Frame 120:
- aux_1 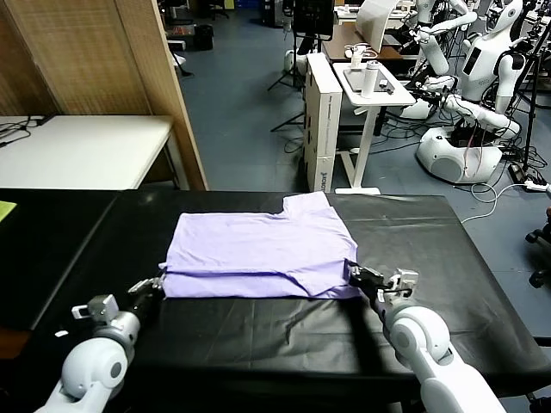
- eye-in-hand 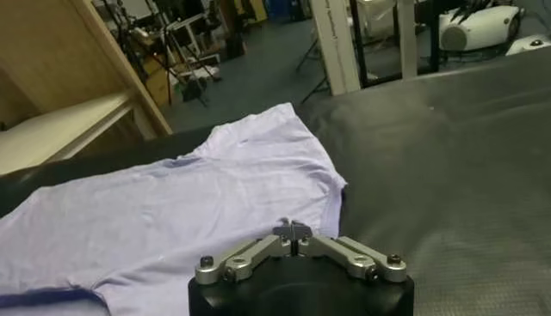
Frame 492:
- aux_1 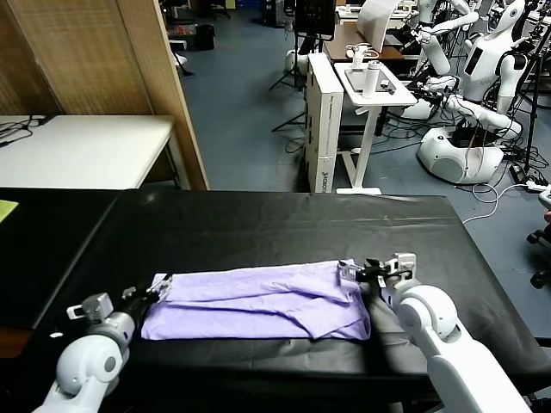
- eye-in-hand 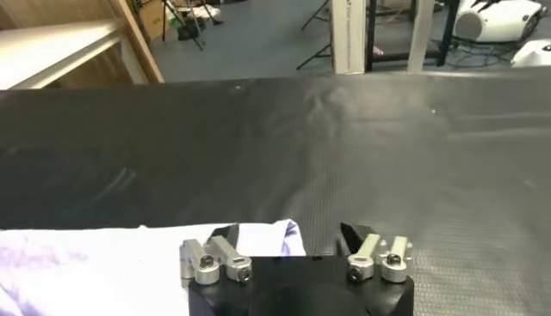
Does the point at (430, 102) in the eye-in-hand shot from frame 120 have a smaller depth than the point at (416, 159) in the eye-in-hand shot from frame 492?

no

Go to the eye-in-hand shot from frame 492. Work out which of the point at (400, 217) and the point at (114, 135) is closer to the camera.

the point at (400, 217)

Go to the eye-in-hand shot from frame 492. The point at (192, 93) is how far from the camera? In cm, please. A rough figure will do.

48 centimetres

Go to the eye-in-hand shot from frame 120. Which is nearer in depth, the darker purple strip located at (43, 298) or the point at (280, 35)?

the darker purple strip located at (43, 298)

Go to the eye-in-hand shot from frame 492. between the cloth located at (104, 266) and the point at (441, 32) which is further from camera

the point at (441, 32)

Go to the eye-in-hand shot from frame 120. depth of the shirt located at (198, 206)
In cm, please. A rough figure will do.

35 centimetres

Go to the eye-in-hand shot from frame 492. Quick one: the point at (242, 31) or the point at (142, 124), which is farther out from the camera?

the point at (242, 31)

